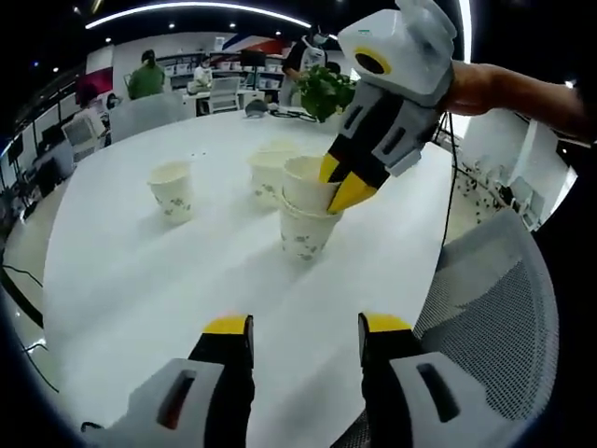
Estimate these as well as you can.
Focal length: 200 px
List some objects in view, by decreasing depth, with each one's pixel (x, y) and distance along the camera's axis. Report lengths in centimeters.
white office chair: [224, 91], 233.5 cm
green potted plant: [324, 93], 65.3 cm

